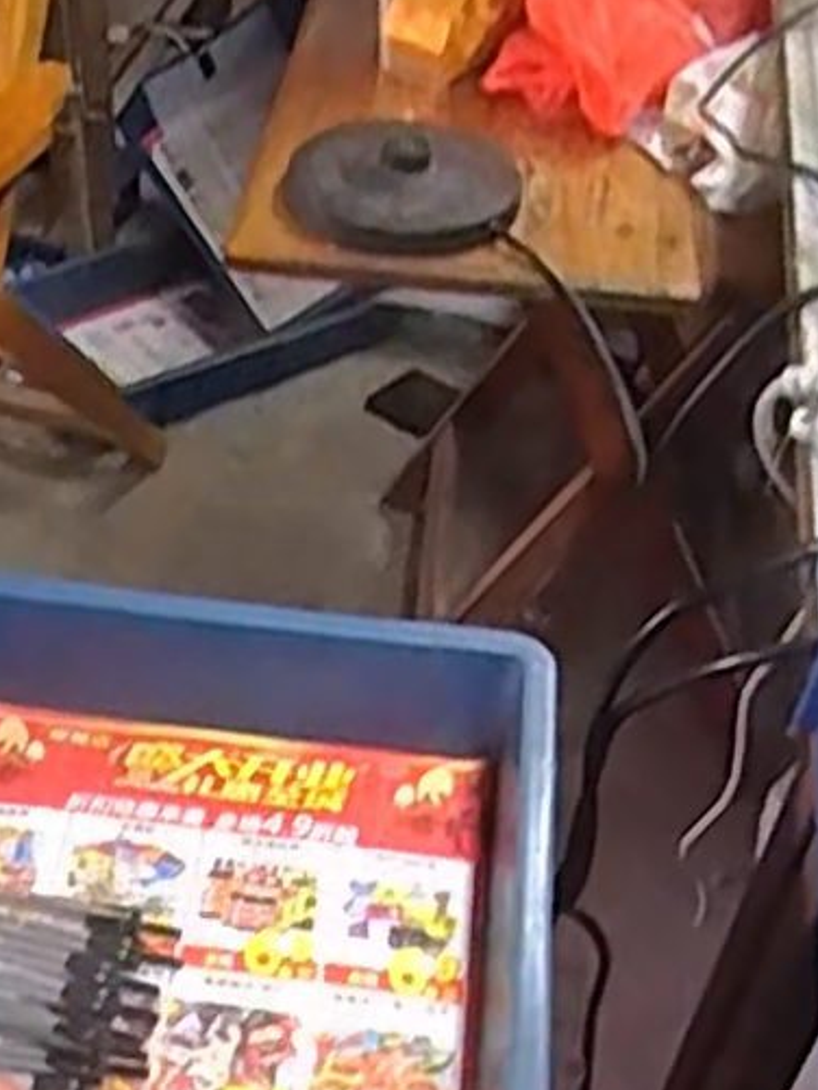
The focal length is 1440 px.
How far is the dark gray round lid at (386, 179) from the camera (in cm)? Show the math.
Opposite edges: (281, 181), (522, 195)
Actual size ≈ 15.4 cm
Size in pixels = √((522 − 281)² + (195 − 181)²) = 241 px
Distance = focal length × actual size / size in pixels = 1440 × 15.4 / 241 = 92.0 cm
